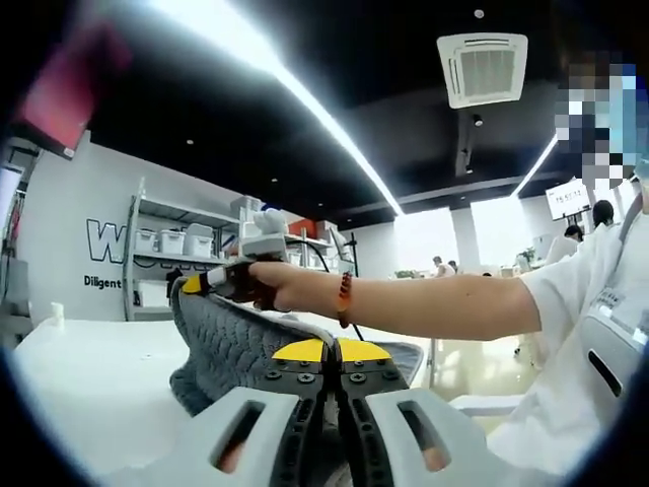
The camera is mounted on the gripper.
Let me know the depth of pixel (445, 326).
~210mm
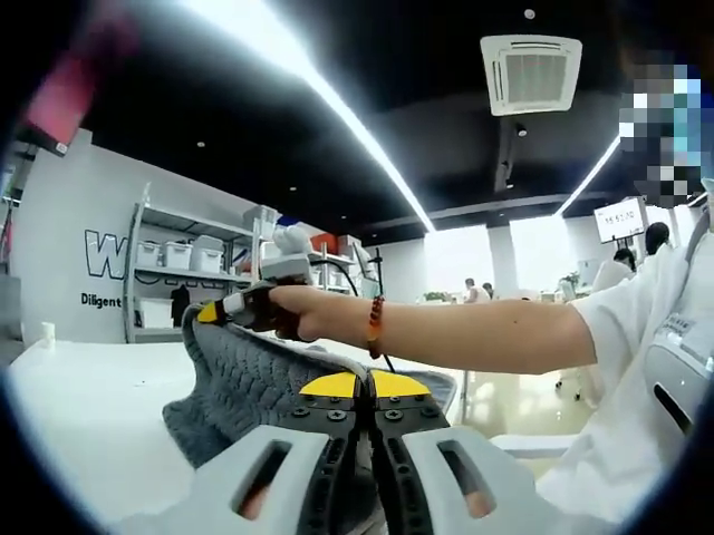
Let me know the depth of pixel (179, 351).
~679mm
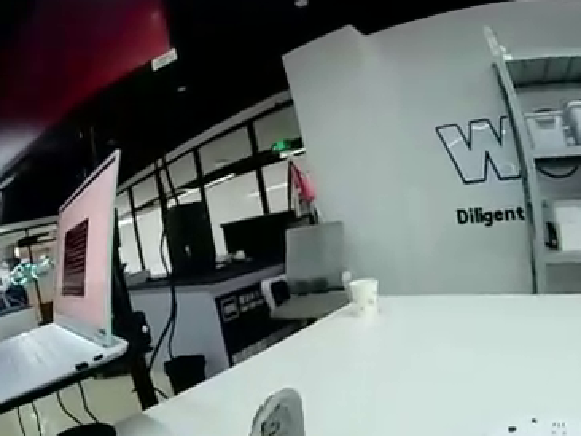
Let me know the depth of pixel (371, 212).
~2576mm
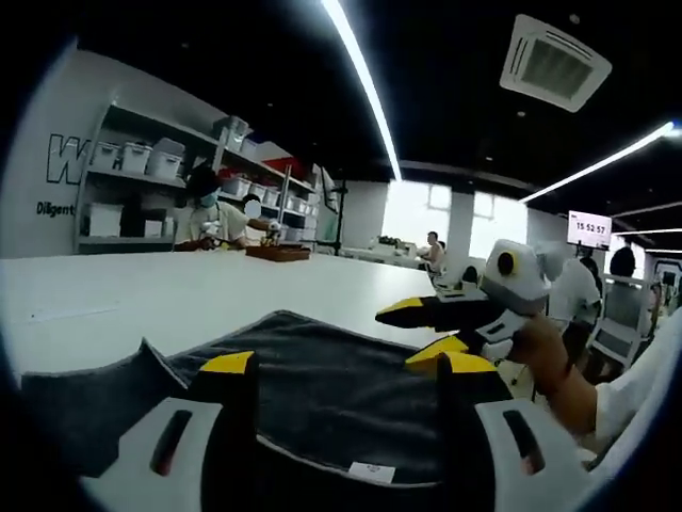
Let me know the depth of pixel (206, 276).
~435mm
